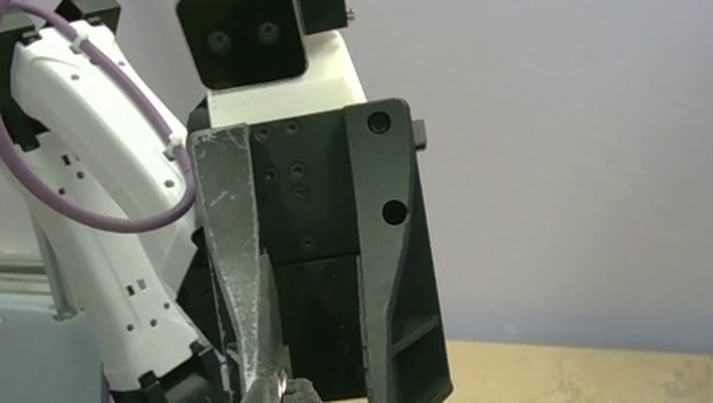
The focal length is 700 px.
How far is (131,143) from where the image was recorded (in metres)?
0.393

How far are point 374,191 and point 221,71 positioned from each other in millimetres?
76

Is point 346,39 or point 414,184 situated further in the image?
point 346,39

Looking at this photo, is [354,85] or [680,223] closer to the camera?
[354,85]

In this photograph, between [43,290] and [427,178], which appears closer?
[427,178]

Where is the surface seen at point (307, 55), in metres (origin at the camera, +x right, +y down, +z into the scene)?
(-0.018, -0.052, 0.252)

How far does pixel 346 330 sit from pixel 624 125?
0.530 metres

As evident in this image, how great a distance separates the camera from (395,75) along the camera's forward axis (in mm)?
697

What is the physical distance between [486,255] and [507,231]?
36 millimetres

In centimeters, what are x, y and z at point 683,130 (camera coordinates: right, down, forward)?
(30.6, -6.6, 68.5)

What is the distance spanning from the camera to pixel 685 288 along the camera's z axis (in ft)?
2.463

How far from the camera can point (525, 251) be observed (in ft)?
2.479

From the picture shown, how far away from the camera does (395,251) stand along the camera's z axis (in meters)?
0.207

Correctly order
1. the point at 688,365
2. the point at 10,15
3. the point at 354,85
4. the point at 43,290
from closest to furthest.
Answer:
the point at 354,85 → the point at 10,15 → the point at 688,365 → the point at 43,290

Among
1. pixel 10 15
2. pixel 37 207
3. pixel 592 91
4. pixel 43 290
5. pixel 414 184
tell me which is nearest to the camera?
pixel 414 184

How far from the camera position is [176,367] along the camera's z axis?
1.639ft

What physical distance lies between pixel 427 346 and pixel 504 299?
1.870 ft

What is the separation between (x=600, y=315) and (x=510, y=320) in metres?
0.094

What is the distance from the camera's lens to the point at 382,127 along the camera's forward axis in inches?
9.09

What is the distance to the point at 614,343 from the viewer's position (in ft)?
2.584

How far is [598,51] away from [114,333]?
1.616 ft

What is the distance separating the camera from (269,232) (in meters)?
0.240

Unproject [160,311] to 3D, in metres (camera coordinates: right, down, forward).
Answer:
(-0.145, 0.081, 0.499)
